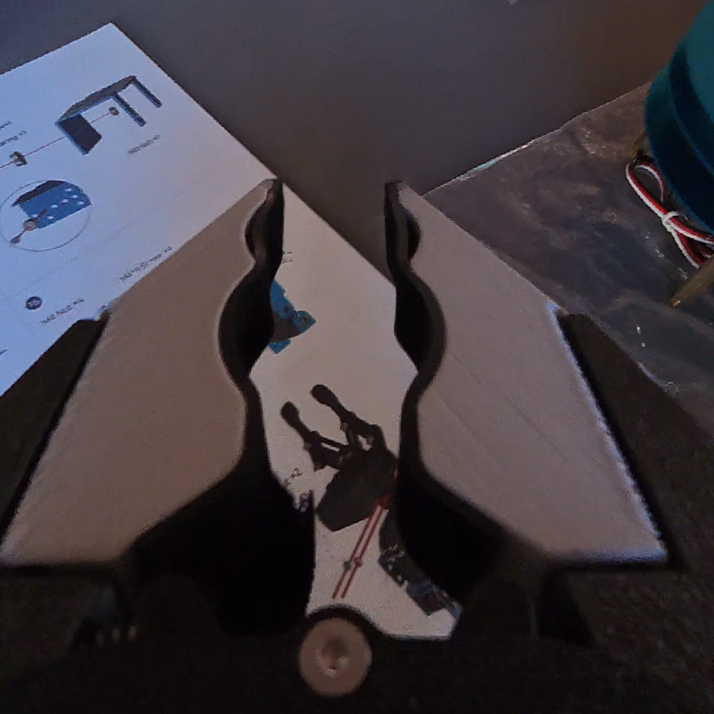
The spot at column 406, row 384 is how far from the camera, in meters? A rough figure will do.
0.22 m
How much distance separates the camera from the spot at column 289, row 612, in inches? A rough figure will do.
8 in
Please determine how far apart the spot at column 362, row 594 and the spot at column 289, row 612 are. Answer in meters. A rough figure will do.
0.02 m
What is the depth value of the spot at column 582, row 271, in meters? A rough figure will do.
0.24 m
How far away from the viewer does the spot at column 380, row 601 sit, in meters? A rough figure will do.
0.19 m
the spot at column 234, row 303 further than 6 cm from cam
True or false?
True
